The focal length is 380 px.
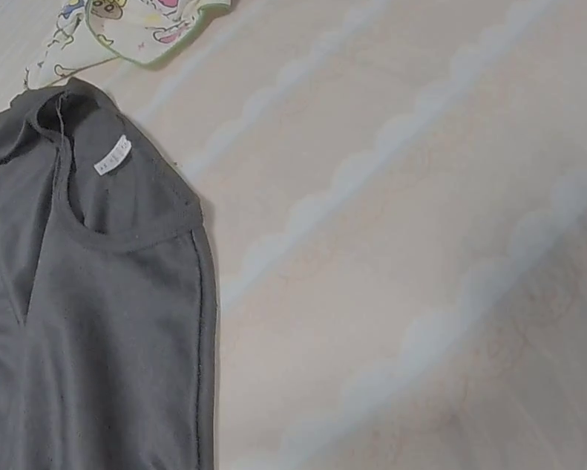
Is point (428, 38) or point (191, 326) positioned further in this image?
point (428, 38)

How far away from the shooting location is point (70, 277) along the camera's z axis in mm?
204

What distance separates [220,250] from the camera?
19.0 centimetres

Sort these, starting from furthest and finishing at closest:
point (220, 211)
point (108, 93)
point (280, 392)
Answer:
point (108, 93) > point (220, 211) > point (280, 392)

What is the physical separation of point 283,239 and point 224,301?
0.129 ft

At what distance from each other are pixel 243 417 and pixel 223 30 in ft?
0.851

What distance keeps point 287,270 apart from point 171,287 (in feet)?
0.191

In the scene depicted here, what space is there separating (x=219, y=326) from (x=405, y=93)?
146 millimetres

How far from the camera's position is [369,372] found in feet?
0.475

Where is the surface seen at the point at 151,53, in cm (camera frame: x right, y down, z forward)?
(-9.5, -14.1, 27.3)

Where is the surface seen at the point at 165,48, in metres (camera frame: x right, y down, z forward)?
(-0.085, -0.142, 0.273)

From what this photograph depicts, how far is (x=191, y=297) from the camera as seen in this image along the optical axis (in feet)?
0.579

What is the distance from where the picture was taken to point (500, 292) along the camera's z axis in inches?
5.75

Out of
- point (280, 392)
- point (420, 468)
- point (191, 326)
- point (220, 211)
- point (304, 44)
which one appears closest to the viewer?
point (420, 468)

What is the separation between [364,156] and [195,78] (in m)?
0.138

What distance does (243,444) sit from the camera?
142mm

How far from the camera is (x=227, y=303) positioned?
175mm

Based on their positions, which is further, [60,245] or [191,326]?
[60,245]

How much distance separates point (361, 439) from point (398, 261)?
7.0 centimetres

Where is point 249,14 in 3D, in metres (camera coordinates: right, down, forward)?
(-0.021, -0.160, 0.274)

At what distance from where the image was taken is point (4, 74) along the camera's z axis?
449 mm

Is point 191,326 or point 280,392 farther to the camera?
point 191,326

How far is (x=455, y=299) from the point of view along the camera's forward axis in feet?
0.490
